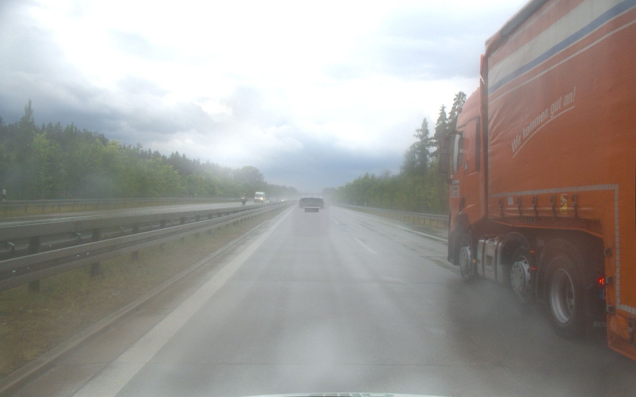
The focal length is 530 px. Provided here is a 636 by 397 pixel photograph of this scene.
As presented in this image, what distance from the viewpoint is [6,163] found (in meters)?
33.5

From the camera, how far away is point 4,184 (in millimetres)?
32817

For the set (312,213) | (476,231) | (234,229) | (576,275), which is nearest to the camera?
(576,275)

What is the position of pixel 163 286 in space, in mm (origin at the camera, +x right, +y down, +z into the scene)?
(-2782, 1527, 9335)

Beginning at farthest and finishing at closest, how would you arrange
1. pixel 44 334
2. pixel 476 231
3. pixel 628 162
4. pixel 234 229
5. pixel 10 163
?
pixel 10 163 → pixel 234 229 → pixel 476 231 → pixel 44 334 → pixel 628 162

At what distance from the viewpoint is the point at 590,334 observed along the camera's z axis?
18.2 ft

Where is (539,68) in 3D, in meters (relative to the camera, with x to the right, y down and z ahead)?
(2.72, -1.52, 6.73)

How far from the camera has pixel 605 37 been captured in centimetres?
535

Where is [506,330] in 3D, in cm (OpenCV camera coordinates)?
(224, 158, 655)

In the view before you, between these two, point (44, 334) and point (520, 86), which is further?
point (520, 86)

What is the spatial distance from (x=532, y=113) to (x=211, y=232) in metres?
14.1

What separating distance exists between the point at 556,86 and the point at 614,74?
120cm

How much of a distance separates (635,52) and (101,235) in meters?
8.00

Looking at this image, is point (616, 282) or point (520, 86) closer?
point (616, 282)

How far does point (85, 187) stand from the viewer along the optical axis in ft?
146

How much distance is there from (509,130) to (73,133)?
138 ft

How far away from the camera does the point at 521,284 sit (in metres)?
7.46

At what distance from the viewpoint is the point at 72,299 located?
23.7 ft

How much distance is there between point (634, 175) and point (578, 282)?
4.81ft

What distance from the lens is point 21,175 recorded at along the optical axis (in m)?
35.6

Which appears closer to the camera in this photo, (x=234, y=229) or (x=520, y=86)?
(x=520, y=86)

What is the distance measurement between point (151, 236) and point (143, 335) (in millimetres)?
5086

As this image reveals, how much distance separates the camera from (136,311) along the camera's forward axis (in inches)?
281
